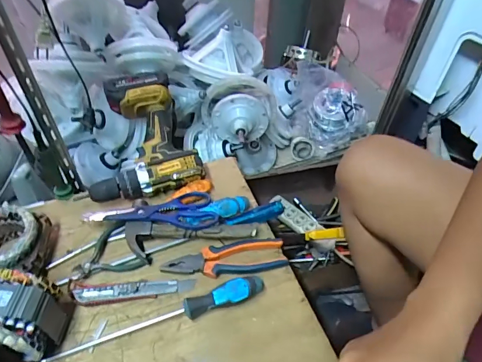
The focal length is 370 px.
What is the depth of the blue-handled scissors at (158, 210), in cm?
57.8
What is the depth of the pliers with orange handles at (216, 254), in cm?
56.0
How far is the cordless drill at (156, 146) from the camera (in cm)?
64.6
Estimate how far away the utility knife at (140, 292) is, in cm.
52.6
